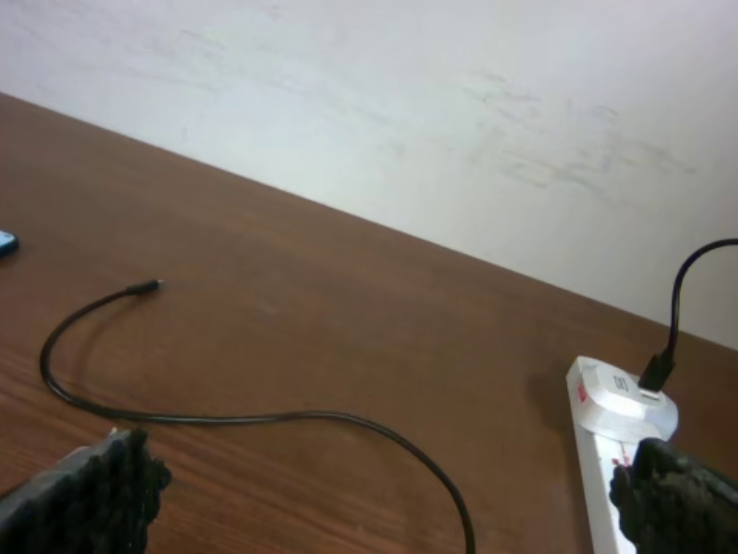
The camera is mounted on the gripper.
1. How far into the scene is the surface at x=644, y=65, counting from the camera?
49.8 centimetres.
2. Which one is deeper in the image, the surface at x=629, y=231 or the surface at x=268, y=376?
The surface at x=629, y=231.
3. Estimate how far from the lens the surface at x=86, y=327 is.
35.3 centimetres.
